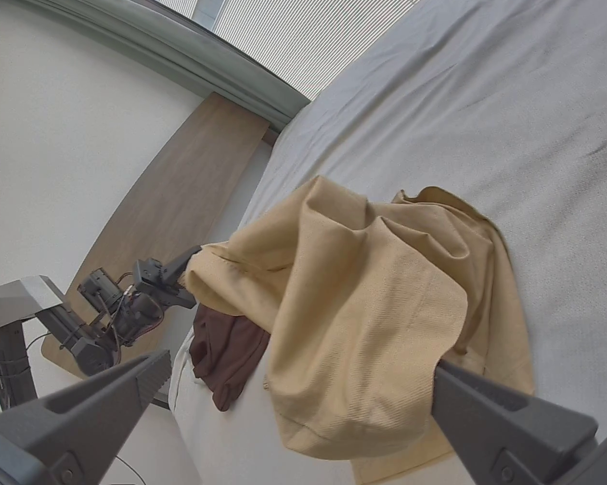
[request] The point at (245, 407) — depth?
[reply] 0.37 metres.
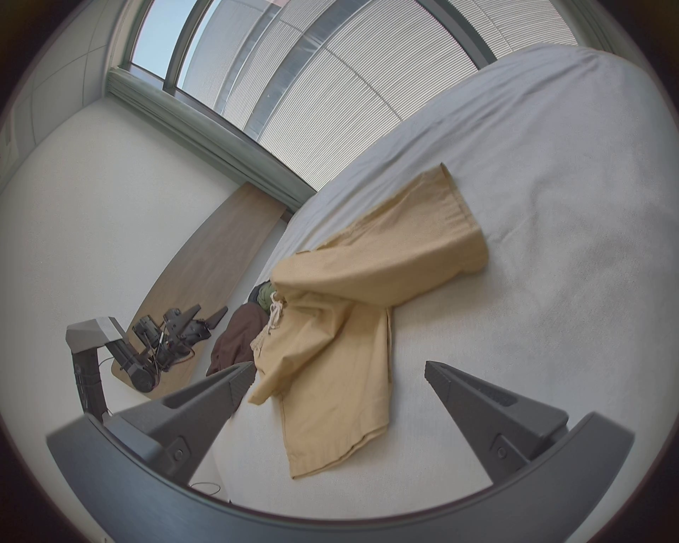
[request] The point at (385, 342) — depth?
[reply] 0.17 metres.
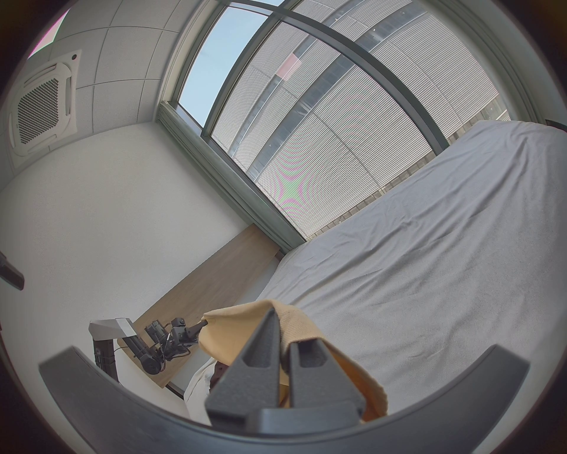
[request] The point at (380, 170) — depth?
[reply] 0.99 metres.
